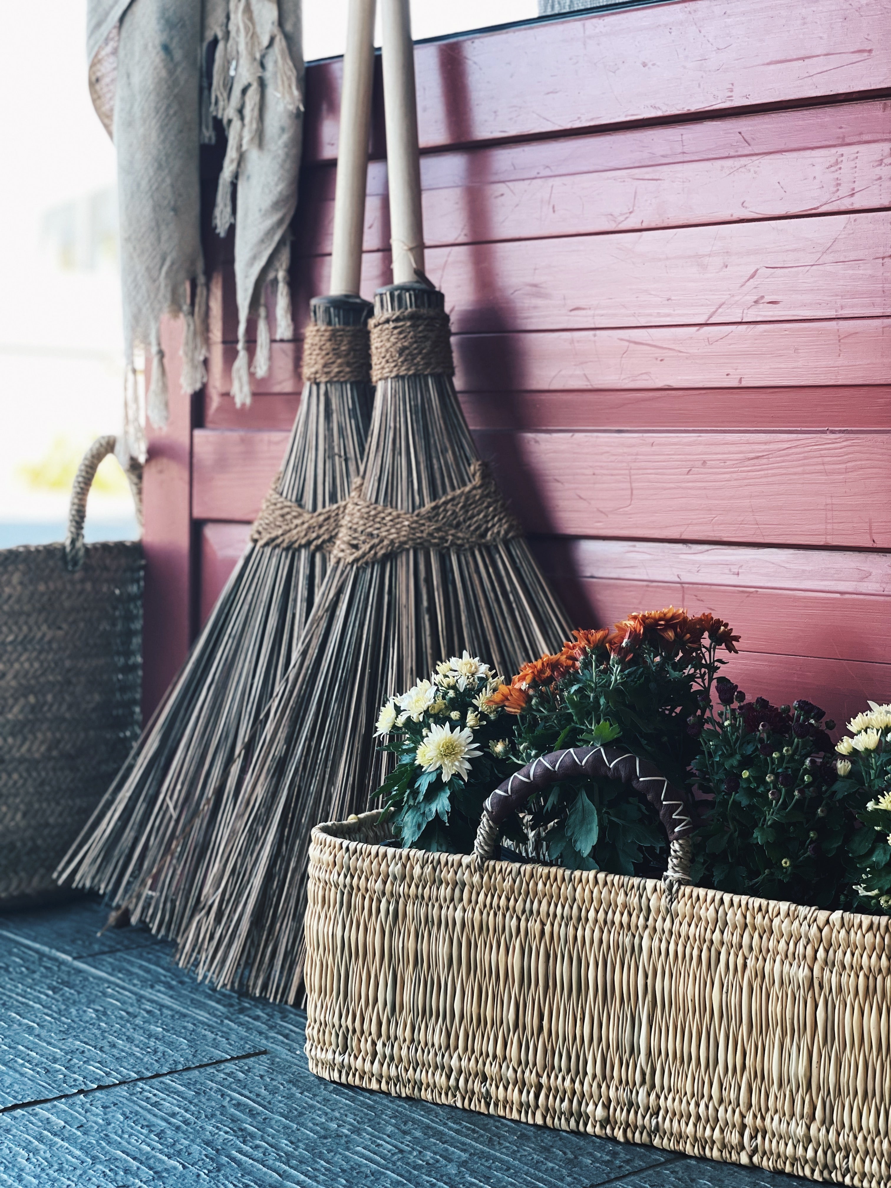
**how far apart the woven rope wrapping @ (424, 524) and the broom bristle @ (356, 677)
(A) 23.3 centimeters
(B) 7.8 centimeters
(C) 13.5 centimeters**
C

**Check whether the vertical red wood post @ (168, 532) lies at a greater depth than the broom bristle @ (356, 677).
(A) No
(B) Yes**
B

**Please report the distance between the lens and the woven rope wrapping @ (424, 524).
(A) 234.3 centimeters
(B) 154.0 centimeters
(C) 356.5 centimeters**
B

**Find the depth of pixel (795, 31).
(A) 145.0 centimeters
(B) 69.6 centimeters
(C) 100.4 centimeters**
A

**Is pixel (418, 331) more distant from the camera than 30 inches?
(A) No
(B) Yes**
B

